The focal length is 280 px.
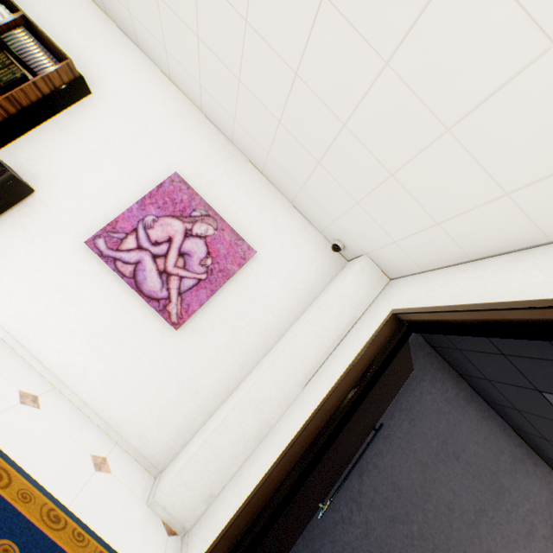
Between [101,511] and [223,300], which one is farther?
[223,300]

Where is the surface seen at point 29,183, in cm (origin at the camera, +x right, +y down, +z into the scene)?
(-245, -92, 275)

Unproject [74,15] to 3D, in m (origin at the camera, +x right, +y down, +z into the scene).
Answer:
(-2.27, -2.94, 3.11)

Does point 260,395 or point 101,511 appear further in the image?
point 260,395

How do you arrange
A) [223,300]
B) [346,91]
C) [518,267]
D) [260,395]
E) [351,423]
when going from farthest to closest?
[223,300], [260,395], [351,423], [346,91], [518,267]

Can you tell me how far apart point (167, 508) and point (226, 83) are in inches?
147

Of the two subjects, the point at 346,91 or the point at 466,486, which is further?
the point at 466,486

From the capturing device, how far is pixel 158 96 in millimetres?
3188

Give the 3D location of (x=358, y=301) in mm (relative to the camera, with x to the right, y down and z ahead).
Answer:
(863, 260, 2922)

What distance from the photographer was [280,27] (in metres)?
1.81

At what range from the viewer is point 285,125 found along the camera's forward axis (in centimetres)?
244

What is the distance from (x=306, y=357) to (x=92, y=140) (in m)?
3.19

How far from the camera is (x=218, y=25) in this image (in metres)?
2.16

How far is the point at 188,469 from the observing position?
233 cm

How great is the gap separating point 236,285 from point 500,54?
8.42 ft

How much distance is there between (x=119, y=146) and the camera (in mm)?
3000

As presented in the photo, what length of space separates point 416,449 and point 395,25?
3.92m

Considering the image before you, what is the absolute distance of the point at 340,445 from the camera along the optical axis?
2.33 meters

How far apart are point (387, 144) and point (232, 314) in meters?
2.12

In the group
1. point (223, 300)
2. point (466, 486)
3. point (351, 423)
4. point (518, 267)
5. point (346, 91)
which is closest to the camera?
point (518, 267)

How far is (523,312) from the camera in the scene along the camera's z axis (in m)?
1.41

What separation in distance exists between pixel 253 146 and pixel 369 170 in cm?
144

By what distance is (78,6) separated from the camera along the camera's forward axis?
3.13 meters
